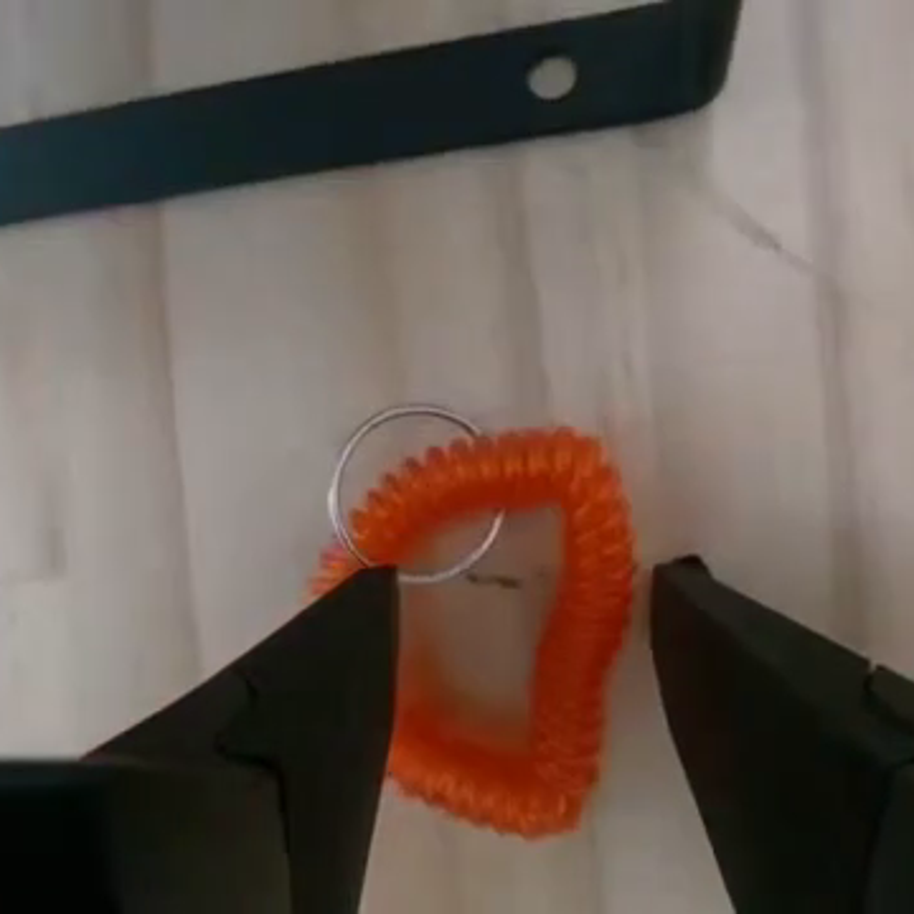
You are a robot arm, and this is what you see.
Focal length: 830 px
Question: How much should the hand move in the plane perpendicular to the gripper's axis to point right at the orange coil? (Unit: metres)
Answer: left by 0.003 m, then down by 0.021 m

